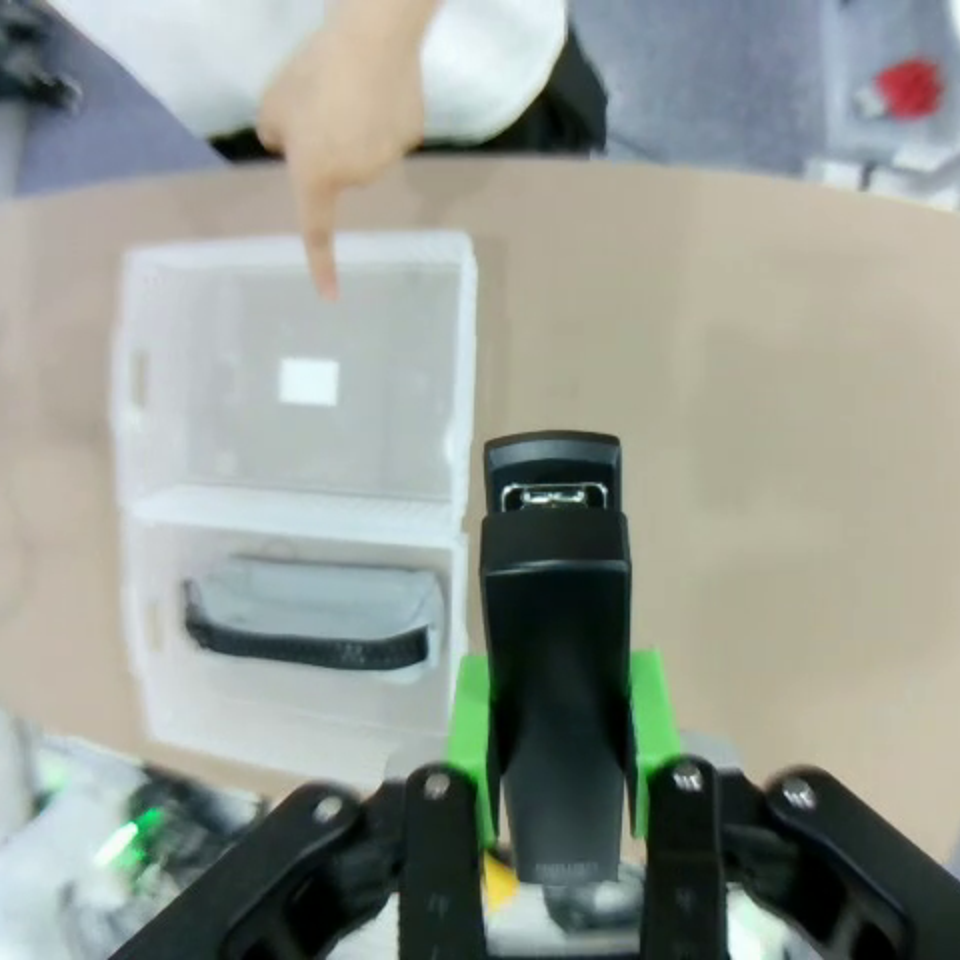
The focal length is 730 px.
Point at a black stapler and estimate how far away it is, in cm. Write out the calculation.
Location: (557, 661)
Edge pixels: (489, 661), (629, 658)
Apparent span = √((629 - 489)² + (661 - 658)²) = 140 px
Physical span ≈ 2.4 cm
Distance = focal length × physical span / apparent span = 730 × 2.4 / 140 = 12.5 cm
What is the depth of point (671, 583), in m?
0.566
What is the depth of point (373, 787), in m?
0.541
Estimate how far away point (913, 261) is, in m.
0.505
